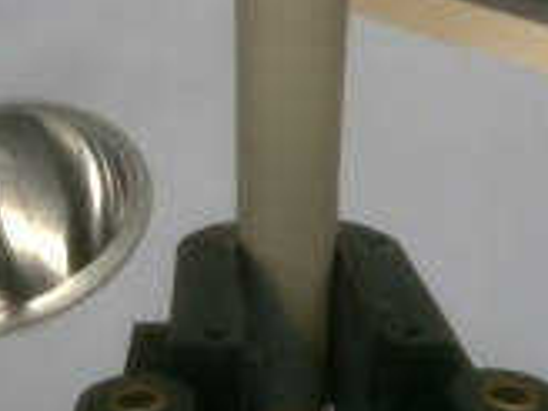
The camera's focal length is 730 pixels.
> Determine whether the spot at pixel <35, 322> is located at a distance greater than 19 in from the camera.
no
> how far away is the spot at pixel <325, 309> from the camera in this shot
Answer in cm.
approximately 8.9 cm
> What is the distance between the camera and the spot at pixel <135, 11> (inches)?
approximately 17.0 in
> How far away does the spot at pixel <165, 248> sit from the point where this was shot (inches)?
approximately 12.0 in
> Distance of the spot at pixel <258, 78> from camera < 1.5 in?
no
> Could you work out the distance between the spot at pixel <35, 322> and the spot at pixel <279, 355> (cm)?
approximately 20.9 cm
